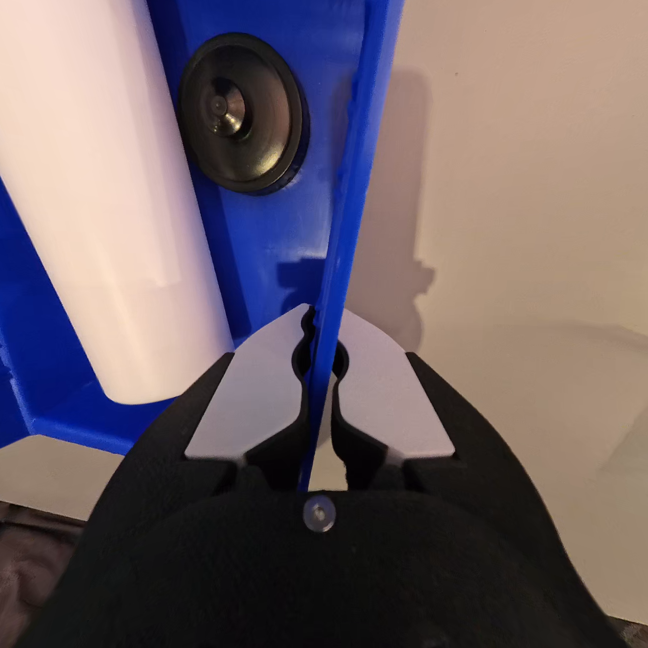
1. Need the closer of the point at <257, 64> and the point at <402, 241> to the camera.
the point at <257, 64>
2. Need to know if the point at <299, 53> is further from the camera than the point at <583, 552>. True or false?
false
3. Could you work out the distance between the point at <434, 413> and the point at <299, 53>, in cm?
16.8 cm
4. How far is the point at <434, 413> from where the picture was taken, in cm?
7.5 cm
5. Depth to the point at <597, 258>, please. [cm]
15.2 cm
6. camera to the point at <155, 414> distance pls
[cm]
19.0 cm
